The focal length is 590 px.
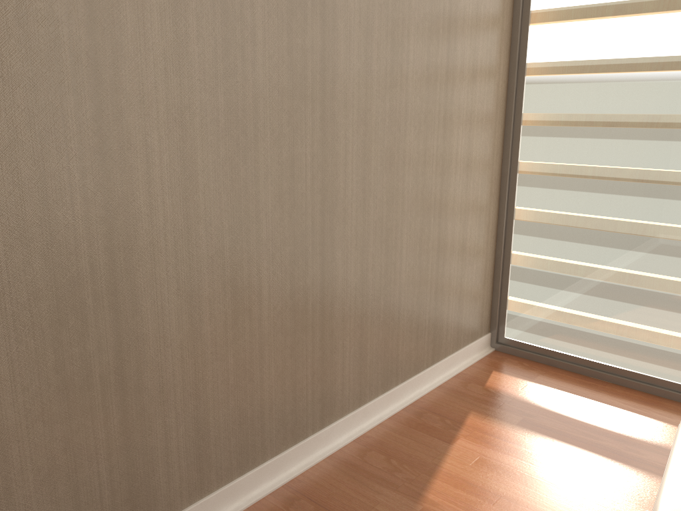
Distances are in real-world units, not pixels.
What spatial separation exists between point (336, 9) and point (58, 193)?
1388 mm

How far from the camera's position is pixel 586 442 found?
9.81ft

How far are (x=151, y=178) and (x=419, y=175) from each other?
5.27 feet

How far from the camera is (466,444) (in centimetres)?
295

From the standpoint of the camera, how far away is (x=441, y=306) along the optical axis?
3558mm

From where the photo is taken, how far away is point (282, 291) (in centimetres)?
249

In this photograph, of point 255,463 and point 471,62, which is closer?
point 255,463

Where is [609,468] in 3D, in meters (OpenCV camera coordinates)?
(1.26, 1.00, 2.76)

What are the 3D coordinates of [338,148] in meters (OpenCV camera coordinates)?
(-0.01, -0.47, 2.62)

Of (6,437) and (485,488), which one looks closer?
(6,437)

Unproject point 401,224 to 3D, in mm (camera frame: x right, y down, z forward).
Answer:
(319, -162, 3092)

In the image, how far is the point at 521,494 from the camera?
2570 millimetres

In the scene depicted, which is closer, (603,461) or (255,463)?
(255,463)

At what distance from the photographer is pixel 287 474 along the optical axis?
8.77 ft

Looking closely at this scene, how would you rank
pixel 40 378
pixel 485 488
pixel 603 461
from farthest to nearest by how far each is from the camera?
pixel 603 461, pixel 485 488, pixel 40 378

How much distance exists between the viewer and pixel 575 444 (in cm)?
296

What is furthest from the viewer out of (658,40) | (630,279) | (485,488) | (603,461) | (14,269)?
(630,279)

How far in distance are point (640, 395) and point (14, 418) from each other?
10.7 feet

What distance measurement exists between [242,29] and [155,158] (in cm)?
58

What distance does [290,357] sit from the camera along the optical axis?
260 centimetres

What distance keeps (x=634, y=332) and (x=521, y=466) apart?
4.26 ft

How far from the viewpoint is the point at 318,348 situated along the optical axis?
273 centimetres

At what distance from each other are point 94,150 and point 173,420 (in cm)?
101
